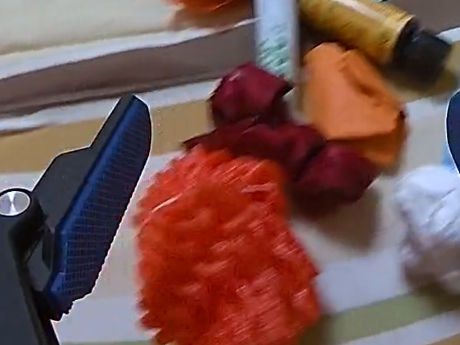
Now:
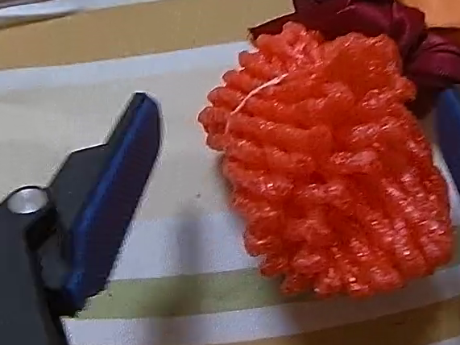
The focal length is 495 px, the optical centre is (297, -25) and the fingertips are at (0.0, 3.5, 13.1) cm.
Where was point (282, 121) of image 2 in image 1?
[170, 234]
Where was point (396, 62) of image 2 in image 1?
[278, 180]
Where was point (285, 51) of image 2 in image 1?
[185, 174]
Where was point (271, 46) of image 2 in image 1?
[179, 167]
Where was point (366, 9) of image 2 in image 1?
[264, 130]
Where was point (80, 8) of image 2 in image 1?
[50, 122]
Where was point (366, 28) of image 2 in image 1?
[258, 150]
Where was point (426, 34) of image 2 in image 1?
[323, 146]
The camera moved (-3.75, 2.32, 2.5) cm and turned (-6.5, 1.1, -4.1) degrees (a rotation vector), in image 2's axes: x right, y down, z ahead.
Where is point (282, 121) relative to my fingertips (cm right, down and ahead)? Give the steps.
Match in image 1: (170, 234)
Lens distortion: too large to triangulate
Depth by eye ≈ 10.3 cm
Right of the camera = (x - centre x) · depth / focal length = (282 - 297) · 10.3 / 495 = -0.3 cm
Down from the camera = (y - centre y) · depth / focal length = (121 - (-25)) · 10.3 / 495 = 3.0 cm
Offset = (right, down, depth) - fingertips = (-0.3, 3.0, 10.3) - (0.0, 3.5, 13.1) = (-0.3, -0.5, -2.8) cm
Between the fingers? maybe
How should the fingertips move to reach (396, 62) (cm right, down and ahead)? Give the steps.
Match in image 1: (278, 180)
Lens distortion: large, but it has little effect on this depth
Corrected for the turn = (278, 180) rotated by (6.5, -1.1, 4.1) degrees = (257, 115)
Parallax in x = 257 - 396 = -139 px
Pixels from centre = 257 - 297 = -40 px
Depth = (focal length · move right - pixels from centre · move ahead) / parallax = (495 · (-3.75) - (-40) · 2.5) / (-139) = (-1856.25 - (-100)) / (-139) = -1756.25 / (-139) = 12.6 cm
Right of the camera = (x - centre x) · depth / focal length = (396 - 297) · 12.6 / 495 = 2.5 cm
Down from the camera = (y - centre y) · depth / focal length = (62 - (-25)) · 12.6 / 495 = 2.2 cm
Offset = (right, down, depth) - fingertips = (2.5, 2.2, 12.6) - (0.0, 3.5, 13.1) = (2.5, -1.3, -0.5) cm
Between the fingers? maybe
